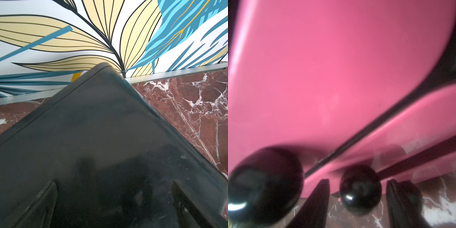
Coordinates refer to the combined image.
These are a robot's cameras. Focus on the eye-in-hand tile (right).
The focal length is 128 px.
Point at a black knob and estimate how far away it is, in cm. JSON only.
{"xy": [360, 190], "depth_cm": 8.4}
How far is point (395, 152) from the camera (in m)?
0.088
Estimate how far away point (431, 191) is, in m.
0.138
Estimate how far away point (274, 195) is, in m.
0.054
